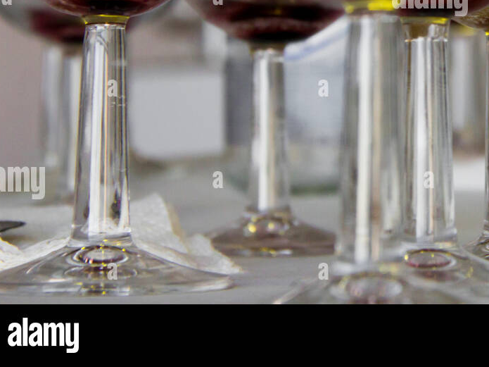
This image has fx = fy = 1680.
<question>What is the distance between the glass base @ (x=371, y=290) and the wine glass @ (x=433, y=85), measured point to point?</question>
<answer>About 0.098 metres</answer>
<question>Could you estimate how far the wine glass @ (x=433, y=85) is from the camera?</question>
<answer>About 0.433 metres</answer>
